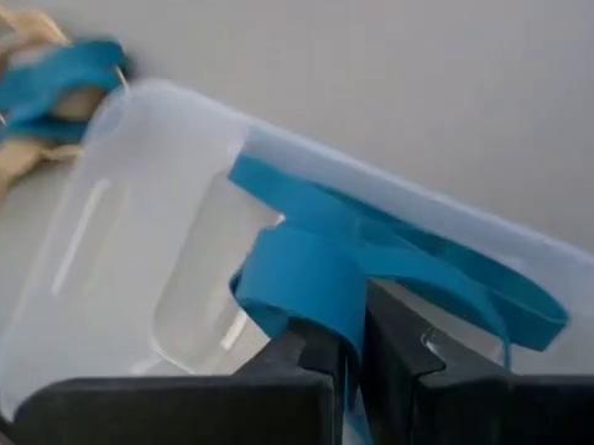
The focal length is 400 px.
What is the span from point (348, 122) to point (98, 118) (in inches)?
5.44

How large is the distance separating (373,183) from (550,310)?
9.7 cm

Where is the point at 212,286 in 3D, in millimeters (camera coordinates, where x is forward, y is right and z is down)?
(222, -47, 35)

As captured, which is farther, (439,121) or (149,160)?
(149,160)

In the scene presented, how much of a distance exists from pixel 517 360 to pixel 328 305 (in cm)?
15.5

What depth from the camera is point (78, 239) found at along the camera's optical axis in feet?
0.80

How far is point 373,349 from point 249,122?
0.558ft

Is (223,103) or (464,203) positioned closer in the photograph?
(464,203)

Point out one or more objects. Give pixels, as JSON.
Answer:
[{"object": "blue rubber band", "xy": [318, 267]}]

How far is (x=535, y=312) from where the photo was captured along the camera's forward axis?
0.496 ft

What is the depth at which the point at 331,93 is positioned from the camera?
8.40 inches

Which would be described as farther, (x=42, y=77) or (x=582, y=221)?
(x=42, y=77)

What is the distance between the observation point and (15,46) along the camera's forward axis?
239 mm

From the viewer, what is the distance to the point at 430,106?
7.95 inches

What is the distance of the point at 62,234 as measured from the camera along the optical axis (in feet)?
0.80

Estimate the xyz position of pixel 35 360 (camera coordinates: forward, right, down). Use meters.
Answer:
(0.246, -0.159, 0.084)

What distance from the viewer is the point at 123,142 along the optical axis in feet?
0.77

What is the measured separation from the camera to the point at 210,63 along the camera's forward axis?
229 millimetres
